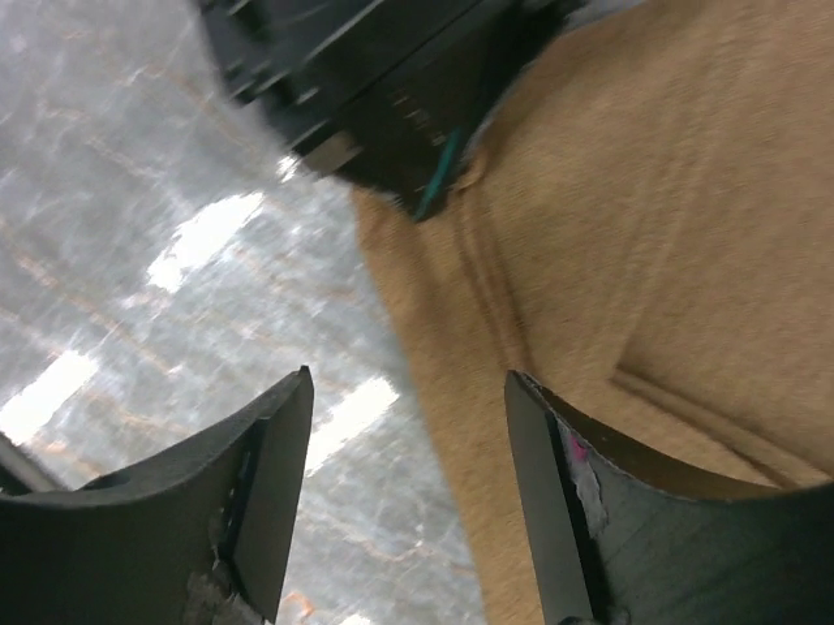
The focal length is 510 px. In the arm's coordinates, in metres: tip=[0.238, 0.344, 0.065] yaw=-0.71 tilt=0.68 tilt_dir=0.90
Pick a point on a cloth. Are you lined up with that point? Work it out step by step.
Cloth: at (630, 250)
Spot straight below the gripper: (412, 351)
Offset right in the image ≈ 0.081 m
Offset up in the image ≈ 0.036 m
Image right, in the arm's axes = (cos(yaw), sin(yaw)) = (cos(-0.71), sin(-0.71)) = (0.758, -0.652)
Image up, in the arm's axes = (-sin(yaw), cos(yaw)) = (0.652, 0.758)
Move = offset right * image right + offset up * image up = 0.081 * (0.758, -0.652) + 0.036 * (0.652, 0.758) = (0.085, -0.026) m
Target = tip + move = (0.238, 0.344) + (0.085, -0.026) = (0.323, 0.318) m
Distance to move = sqrt(0.085^2 + (-0.026)^2) = 0.089 m
Lined up (within 0.02 m)? 0.089 >= 0.02, so no
